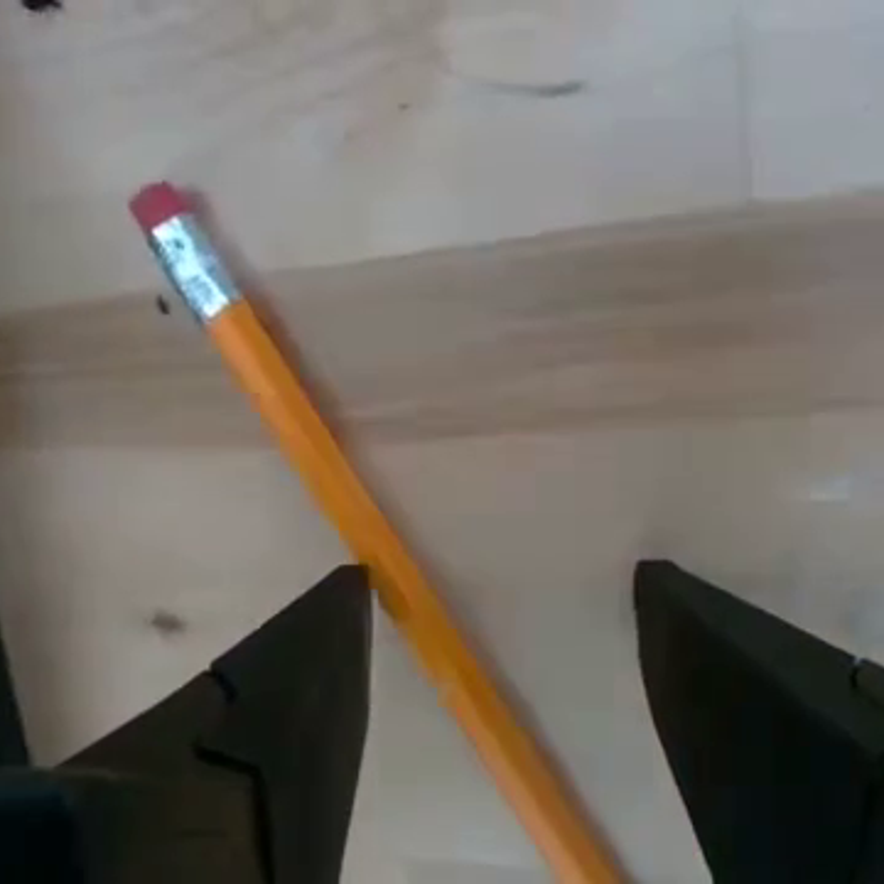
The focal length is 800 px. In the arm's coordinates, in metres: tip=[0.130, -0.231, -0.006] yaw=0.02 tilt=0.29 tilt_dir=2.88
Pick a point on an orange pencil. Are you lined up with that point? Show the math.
Orange pencil: pixel (185, 254)
Spot straight below the gripper: (512, 555)
Gap right in the image: about -0.050 m
Gap up in the image: about 0.045 m
Image right, in the arm's axes = (cos(yaw), sin(yaw)) = (cos(0.02), sin(0.02)) = (1.000, 0.020)
Image up, in the arm's axes = (-sin(yaw), cos(yaw)) = (-0.020, 1.000)
Move = gap right * image right + gap up * image up = -0.050 * (1.000, 0.020) + 0.045 * (-0.020, 1.000) = (-0.051, 0.044) m
Target = tip + move = (0.130, -0.231) + (-0.051, 0.044) = (0.079, -0.187) m
Length of the move = sqrt((-0.051)^2 + 0.044^2) = 0.067 m
Lined up (within 0.02 m)? 0.067 >= 0.02, so no
